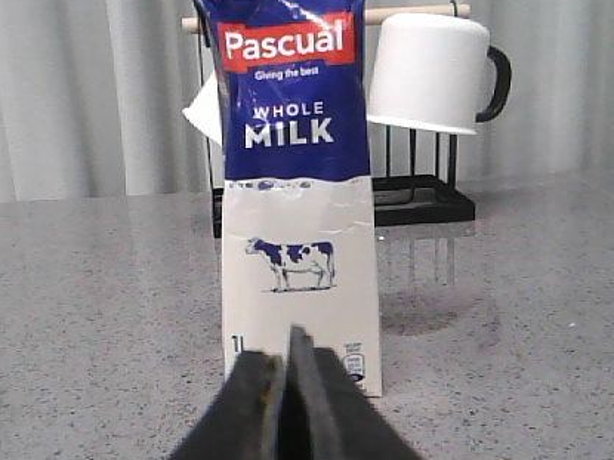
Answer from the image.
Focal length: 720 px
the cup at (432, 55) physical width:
9 centimeters.
